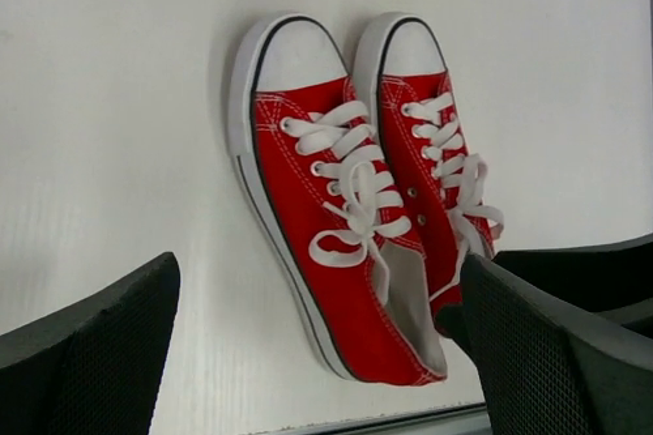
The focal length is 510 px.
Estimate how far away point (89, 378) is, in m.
0.10
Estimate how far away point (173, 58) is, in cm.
30.6
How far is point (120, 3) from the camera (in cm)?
29.1
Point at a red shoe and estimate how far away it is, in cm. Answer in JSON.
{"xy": [316, 178], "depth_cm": 30.9}
